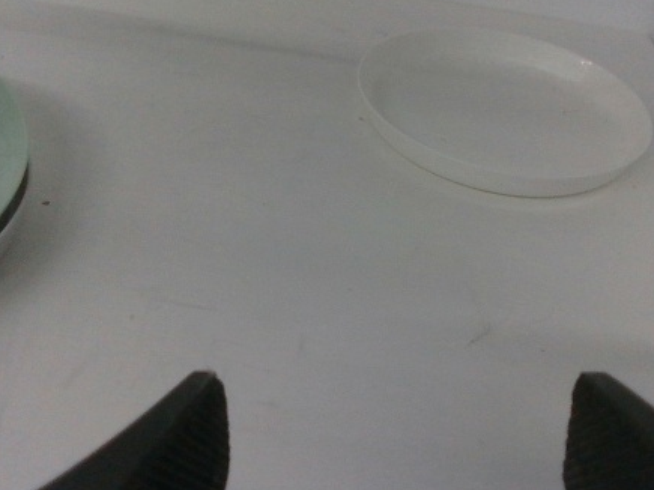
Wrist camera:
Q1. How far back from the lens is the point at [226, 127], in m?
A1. 0.397 m

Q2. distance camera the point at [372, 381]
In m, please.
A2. 0.263 m

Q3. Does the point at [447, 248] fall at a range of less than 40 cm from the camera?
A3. Yes

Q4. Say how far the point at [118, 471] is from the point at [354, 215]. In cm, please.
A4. 26.6 cm

